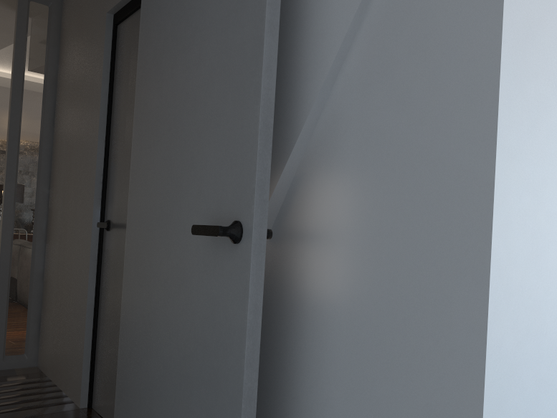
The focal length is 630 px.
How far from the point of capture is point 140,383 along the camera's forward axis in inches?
83.5

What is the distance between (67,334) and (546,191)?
311 centimetres

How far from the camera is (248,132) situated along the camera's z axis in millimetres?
1612

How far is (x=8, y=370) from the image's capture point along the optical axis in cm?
416

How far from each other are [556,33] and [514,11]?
14cm

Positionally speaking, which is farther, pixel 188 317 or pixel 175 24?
pixel 175 24

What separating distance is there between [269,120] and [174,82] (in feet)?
1.96

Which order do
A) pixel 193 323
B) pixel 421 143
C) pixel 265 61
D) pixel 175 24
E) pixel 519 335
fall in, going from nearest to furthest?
pixel 519 335, pixel 421 143, pixel 265 61, pixel 193 323, pixel 175 24

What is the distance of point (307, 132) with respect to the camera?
1.67 metres

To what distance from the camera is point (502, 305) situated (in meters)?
1.16

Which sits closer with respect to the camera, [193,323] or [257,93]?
[257,93]

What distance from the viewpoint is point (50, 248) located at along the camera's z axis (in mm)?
4203

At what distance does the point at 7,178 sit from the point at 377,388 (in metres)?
3.46

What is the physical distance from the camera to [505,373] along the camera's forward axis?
1.16 m

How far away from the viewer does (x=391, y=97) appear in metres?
1.42

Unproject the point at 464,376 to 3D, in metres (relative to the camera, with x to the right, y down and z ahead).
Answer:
(0.35, 0.32, 1.17)

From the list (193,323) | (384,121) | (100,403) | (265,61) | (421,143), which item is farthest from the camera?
(100,403)

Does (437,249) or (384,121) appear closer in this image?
(437,249)

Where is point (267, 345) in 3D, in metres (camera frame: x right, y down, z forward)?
(-0.03, 0.39, 1.80)

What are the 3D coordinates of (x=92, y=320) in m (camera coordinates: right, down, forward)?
(-0.98, 0.59, 3.40)

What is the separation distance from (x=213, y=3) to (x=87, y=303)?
206 centimetres

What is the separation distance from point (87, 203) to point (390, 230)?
248cm

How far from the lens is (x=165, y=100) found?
2111 millimetres
